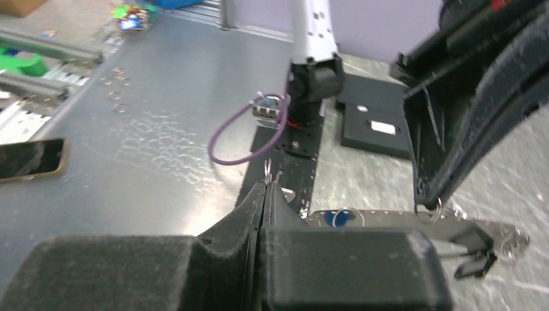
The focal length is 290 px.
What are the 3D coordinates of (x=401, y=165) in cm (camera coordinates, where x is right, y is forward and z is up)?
(24.6, 54.3, -1.9)

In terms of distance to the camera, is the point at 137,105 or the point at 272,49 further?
the point at 272,49

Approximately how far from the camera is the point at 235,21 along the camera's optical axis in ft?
2.46

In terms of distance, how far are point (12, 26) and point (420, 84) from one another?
0.94 meters

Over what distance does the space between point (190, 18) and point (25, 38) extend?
366mm

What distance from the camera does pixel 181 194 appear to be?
463 millimetres

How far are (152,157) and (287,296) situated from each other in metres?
0.52

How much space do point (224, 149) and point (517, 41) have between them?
0.44 m

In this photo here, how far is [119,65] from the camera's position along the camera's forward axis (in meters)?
0.63

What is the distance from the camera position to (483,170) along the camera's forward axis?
0.56 meters

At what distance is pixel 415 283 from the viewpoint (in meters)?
0.03

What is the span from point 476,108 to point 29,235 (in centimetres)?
54.3

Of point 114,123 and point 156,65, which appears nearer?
point 114,123

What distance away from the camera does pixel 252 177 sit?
49.3 cm

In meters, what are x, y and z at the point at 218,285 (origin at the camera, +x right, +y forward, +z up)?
(-0.009, 0.047, -0.021)

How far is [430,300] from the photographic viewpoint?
0.03m

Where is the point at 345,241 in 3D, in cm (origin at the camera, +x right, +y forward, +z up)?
(0.8, 3.3, -1.0)

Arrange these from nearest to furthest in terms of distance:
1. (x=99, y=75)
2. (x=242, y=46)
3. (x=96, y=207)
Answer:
1. (x=96, y=207)
2. (x=99, y=75)
3. (x=242, y=46)

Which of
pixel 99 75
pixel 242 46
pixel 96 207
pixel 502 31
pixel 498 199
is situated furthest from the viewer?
pixel 242 46

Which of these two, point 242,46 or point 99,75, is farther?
point 242,46

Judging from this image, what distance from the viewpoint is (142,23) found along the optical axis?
0.68 m

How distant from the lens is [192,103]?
0.58 meters

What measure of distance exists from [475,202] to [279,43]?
562 mm
